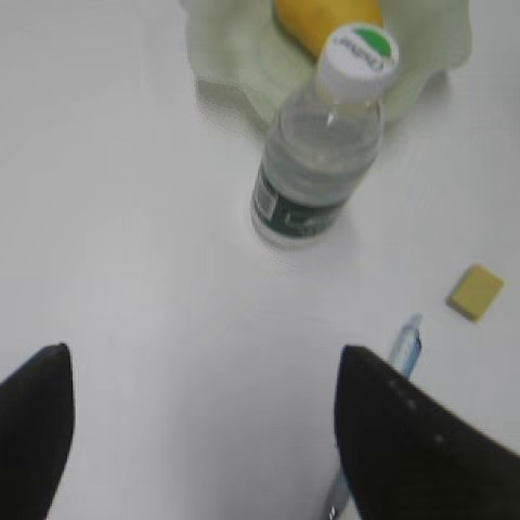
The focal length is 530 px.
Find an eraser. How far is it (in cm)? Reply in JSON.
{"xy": [476, 293], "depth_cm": 34.7}
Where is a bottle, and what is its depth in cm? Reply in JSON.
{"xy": [315, 163], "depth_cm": 26.9}
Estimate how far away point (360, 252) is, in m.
0.370
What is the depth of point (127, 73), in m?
0.429
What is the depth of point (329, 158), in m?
0.267
